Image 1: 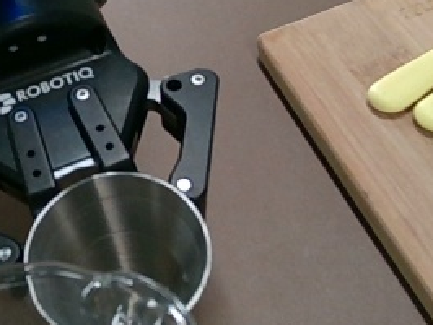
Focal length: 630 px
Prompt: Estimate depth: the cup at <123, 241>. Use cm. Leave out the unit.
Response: 19.6

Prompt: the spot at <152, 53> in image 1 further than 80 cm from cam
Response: no

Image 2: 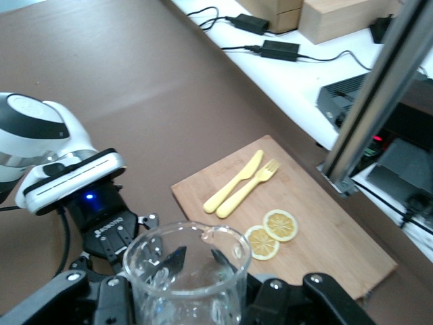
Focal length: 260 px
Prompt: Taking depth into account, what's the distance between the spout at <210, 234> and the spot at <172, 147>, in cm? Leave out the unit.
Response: 44.2

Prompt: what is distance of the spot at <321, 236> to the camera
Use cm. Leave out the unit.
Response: 43.8

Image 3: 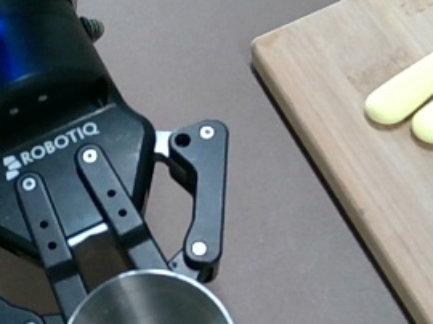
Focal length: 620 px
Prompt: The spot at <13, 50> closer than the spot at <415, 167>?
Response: yes

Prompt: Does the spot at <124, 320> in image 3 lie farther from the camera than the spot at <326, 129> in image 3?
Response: no

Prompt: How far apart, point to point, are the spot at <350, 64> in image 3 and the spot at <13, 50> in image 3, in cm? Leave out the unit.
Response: 20.8

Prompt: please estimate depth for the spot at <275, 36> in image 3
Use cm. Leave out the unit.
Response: 38.6

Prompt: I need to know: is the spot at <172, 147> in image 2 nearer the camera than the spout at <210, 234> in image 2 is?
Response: no

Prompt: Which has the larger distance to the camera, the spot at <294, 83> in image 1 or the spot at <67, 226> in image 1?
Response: spot at <294, 83> in image 1

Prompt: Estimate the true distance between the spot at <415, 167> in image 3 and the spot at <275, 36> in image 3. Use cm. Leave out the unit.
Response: 11.4

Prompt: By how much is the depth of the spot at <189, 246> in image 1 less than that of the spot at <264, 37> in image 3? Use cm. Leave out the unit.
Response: 20.1

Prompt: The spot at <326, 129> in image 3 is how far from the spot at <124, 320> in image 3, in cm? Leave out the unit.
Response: 20.7

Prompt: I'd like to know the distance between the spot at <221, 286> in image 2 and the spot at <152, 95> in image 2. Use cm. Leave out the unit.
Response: 64.5

